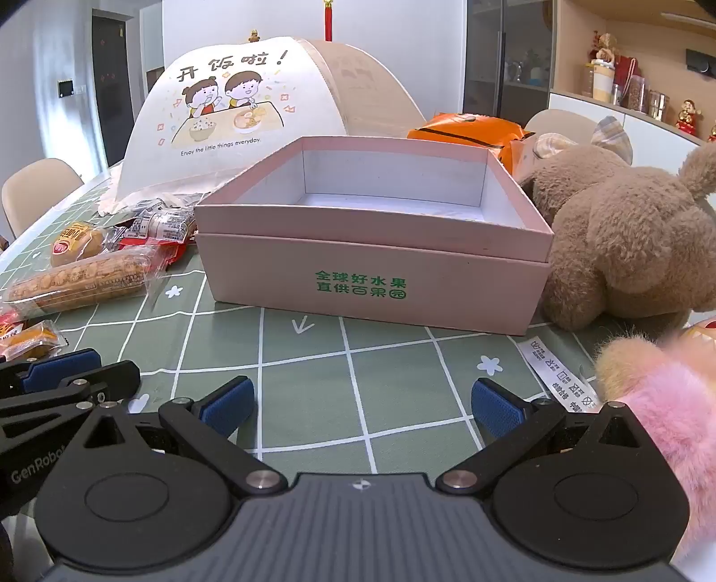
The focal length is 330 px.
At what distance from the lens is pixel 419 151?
0.310 metres

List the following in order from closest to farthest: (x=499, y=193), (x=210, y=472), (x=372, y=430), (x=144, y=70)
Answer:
1. (x=210, y=472)
2. (x=372, y=430)
3. (x=499, y=193)
4. (x=144, y=70)

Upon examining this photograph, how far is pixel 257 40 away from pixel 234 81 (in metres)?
0.260

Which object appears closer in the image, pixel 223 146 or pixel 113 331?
pixel 113 331

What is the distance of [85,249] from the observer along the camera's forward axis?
24.2cm

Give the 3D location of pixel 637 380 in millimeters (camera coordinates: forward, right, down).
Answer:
(99, 113, 32)

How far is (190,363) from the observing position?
0.551 ft

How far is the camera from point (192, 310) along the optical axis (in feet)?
0.669

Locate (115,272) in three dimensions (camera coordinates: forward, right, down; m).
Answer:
(0.199, -0.183, -0.021)

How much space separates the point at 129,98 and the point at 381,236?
4437 mm

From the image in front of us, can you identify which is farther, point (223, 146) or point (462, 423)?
point (223, 146)

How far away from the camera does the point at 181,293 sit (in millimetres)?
217

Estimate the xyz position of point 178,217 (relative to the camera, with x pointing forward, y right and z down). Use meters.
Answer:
(0.251, -0.157, -0.072)

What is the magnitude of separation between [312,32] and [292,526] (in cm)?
210.1

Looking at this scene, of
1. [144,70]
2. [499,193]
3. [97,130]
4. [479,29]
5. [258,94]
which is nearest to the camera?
[499,193]

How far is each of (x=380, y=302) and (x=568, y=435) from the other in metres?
0.128

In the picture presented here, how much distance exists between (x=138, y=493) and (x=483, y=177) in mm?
356

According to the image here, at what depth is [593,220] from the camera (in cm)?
14.5

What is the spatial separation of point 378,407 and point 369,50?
6.757 feet

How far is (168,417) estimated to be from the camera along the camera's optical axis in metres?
0.068

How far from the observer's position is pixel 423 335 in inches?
7.29

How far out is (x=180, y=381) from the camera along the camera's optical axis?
157 mm

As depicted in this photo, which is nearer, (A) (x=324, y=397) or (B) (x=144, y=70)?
(A) (x=324, y=397)
